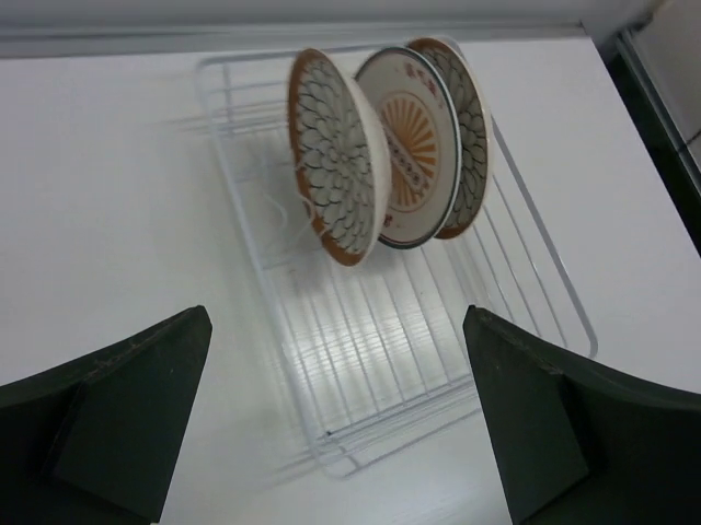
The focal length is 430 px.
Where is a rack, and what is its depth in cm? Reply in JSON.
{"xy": [548, 264], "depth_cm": 58.9}
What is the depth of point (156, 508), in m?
0.11
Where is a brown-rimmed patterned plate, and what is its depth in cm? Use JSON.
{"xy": [334, 159], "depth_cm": 42.4}
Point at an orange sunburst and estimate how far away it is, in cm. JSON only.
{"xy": [412, 127], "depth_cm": 43.2}
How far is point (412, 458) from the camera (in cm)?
45.8
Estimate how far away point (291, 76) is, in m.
0.42
